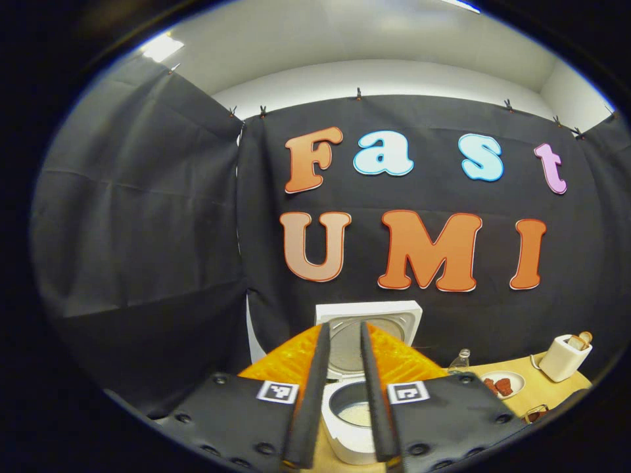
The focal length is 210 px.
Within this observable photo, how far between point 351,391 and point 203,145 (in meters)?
1.13

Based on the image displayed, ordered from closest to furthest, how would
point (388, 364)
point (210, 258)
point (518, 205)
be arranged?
1. point (388, 364)
2. point (518, 205)
3. point (210, 258)

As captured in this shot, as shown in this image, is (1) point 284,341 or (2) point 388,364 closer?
(2) point 388,364

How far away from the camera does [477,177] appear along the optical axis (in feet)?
1.86

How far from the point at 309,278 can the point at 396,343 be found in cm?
74.5

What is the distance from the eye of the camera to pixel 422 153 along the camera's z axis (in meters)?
0.66

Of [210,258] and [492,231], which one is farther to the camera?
[210,258]

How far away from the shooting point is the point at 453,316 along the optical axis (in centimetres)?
58.6

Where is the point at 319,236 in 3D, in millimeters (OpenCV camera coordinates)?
(14, 2, 820)

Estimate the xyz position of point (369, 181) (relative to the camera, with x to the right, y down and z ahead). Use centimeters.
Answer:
(19.8, -23.4, 74.0)

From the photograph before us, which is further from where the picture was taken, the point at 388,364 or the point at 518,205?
the point at 518,205

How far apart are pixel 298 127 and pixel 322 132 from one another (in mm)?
152

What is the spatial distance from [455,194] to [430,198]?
0.313 feet

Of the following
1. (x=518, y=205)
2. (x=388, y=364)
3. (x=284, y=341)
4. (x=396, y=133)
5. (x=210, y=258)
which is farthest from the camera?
(x=284, y=341)

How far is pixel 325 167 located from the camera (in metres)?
0.82

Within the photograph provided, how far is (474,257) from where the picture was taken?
1.867 feet

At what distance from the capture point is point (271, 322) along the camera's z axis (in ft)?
3.09

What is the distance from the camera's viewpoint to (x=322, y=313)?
37.0 cm

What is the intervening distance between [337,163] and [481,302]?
82.8 centimetres

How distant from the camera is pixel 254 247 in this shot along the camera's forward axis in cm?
95.1

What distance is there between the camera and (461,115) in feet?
1.91

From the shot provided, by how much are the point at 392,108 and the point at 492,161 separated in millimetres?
490

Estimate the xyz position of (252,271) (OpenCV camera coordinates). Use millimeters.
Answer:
(-300, 186, 953)
